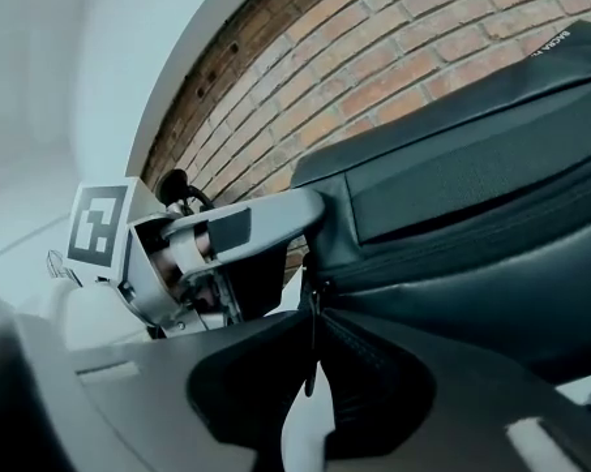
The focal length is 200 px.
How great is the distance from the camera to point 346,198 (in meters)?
0.122

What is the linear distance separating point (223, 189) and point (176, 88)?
0.383m

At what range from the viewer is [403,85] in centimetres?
28.6

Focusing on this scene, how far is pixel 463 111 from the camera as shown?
0.069 metres

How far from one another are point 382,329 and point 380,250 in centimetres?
4.9

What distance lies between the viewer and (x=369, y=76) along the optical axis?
0.308 m

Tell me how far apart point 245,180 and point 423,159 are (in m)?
0.580

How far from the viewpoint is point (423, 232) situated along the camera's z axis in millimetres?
90

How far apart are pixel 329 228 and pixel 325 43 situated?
0.452 meters

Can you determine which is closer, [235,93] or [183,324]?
[183,324]

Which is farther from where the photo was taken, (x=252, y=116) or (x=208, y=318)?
(x=252, y=116)

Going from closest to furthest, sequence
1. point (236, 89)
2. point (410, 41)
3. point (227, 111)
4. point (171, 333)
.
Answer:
point (171, 333) → point (410, 41) → point (236, 89) → point (227, 111)

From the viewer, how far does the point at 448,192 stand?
0.076 metres

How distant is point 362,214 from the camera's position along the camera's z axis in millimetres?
115

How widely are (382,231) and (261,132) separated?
50.2 cm

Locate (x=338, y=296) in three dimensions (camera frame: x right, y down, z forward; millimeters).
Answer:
(30, 44, 136)

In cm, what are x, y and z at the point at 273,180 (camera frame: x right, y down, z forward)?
(-6.6, -15.8, 55.2)

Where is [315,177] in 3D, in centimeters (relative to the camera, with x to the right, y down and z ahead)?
(1.4, -4.3, 14.2)

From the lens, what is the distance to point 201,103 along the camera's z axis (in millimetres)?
544

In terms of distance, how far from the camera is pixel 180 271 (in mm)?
122

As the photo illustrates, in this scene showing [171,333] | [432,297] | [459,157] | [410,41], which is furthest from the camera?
[410,41]

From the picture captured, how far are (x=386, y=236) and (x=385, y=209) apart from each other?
0.052 ft

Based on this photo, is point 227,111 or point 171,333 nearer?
point 171,333
